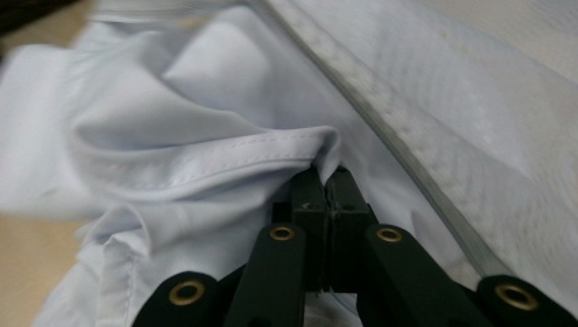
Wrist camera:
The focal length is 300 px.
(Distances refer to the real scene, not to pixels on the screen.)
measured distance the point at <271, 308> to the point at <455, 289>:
3 centimeters
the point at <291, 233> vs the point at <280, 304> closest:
The point at <280, 304>
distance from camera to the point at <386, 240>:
7 centimeters
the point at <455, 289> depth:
5 centimeters
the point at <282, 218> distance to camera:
9 centimeters
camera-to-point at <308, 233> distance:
8 centimeters
